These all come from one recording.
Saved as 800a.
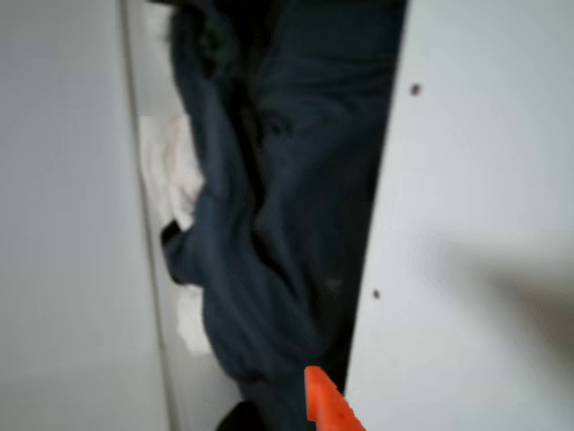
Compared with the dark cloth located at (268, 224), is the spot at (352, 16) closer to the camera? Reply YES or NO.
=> YES
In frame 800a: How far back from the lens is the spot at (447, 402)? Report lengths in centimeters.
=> around 20.2 cm
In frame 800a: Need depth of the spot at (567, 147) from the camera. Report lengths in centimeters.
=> around 13.2 cm
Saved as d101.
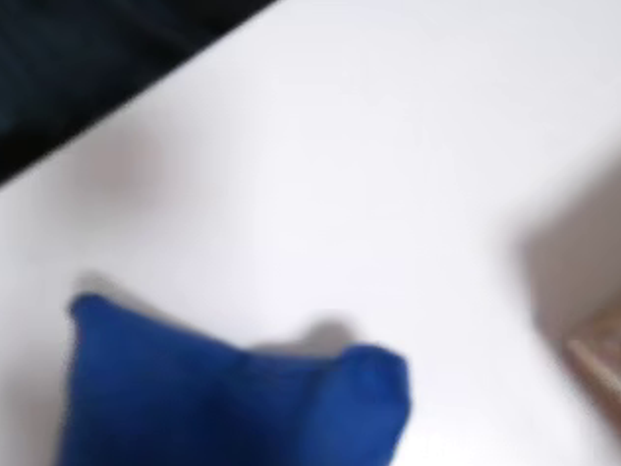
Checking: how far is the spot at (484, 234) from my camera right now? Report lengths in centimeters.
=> around 19.7 cm
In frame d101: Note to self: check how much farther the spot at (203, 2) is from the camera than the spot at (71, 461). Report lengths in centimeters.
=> around 11.6 cm
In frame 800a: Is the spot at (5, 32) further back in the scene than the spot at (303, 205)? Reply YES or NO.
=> YES
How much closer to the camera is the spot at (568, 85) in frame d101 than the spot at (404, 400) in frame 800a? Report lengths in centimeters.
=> 3.9 cm
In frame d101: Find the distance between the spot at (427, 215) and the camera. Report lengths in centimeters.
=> around 19.8 cm
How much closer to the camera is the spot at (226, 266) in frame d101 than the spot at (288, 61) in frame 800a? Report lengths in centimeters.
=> 14.3 cm
